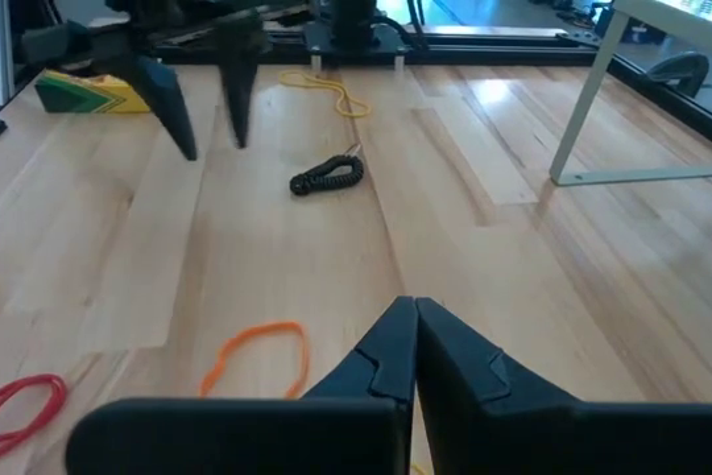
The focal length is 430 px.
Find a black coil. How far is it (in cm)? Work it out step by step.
Location: (311, 182)
Endpoints: (290, 180), (363, 168)
Size in pixels = sqrt((363 - 290)^2 + (180 - 168)^2) = 74 px
True size: about 6.1 cm
Distance from the camera = focal length * true size / size in pixels = 430 * 6.1 / 74 = 35.4 cm
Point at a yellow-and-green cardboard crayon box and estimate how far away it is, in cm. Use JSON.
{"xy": [100, 94], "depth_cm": 40.6}
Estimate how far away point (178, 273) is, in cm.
27.0
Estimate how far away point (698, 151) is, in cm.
45.0
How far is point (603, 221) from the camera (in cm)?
34.4
